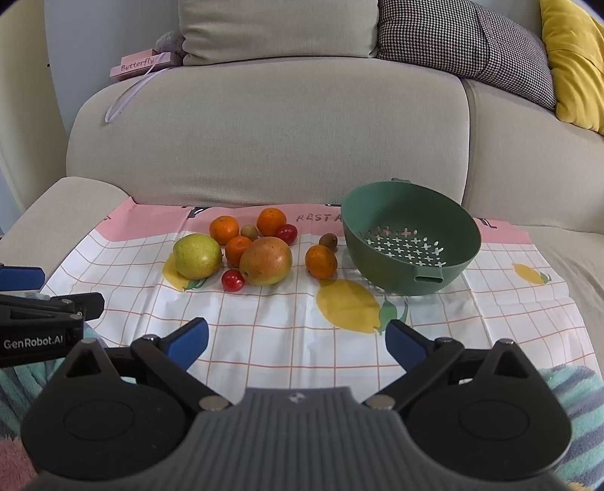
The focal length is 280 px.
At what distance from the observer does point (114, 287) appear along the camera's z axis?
375mm

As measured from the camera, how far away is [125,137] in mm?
516

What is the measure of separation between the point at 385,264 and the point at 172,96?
20.83 inches

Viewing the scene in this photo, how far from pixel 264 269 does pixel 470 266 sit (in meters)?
0.324

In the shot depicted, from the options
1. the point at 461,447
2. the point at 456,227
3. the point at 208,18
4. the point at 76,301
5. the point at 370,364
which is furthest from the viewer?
the point at 208,18

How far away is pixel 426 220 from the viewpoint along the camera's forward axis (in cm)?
43.2

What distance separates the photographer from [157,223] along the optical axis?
50.0 cm

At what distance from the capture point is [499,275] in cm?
37.6

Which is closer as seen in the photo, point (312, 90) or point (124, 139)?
point (312, 90)

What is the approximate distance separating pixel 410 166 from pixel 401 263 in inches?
11.95

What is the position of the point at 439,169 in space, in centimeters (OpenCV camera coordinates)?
(28.6, -16.7, 50.4)

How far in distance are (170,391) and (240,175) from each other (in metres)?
0.517

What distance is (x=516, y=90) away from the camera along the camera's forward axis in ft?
1.433

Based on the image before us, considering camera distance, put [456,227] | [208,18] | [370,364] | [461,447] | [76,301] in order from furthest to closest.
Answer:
1. [208,18]
2. [456,227]
3. [370,364]
4. [76,301]
5. [461,447]

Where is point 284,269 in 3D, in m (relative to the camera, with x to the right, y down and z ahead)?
(-0.017, 0.022, 0.359)

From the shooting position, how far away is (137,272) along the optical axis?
1.318ft

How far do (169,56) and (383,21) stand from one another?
0.500m

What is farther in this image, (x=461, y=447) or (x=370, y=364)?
(x=370, y=364)

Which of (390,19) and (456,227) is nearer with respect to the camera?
(456,227)

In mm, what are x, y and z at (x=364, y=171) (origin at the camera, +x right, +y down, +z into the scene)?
(126, -154, 519)

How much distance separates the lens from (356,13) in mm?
422

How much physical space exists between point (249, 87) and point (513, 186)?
0.607 meters

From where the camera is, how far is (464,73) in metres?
0.456
